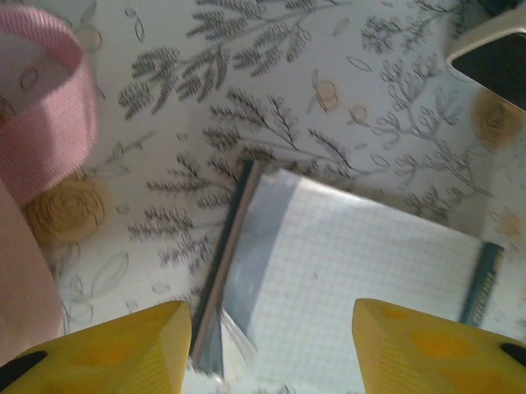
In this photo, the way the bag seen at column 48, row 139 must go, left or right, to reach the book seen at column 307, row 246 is right.
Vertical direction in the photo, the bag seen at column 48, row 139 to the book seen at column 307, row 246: down.
